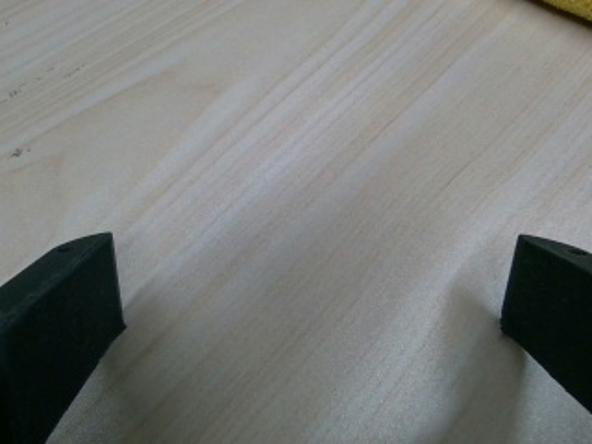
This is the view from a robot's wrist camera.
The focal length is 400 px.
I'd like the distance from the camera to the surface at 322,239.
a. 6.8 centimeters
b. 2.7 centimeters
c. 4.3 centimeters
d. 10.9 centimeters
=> d.
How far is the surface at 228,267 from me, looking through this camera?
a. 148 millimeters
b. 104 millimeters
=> b.
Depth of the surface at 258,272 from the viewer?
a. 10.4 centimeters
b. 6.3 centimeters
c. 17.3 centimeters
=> a.
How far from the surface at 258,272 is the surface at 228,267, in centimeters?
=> 0.8 centimeters.
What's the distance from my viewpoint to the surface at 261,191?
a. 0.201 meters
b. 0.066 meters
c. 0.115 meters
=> c.
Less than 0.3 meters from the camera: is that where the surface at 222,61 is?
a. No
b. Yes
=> b.
